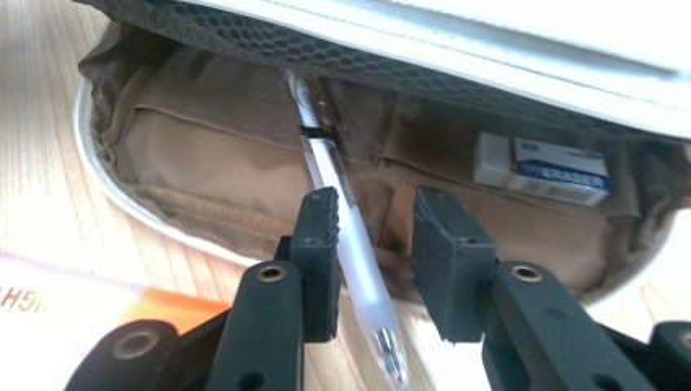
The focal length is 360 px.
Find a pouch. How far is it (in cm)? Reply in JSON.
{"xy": [188, 119], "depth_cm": 14.8}
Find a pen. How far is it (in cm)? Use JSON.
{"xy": [375, 311], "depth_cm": 9.0}
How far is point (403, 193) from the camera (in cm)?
12.5
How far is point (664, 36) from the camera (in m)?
0.061
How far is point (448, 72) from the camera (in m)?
0.076
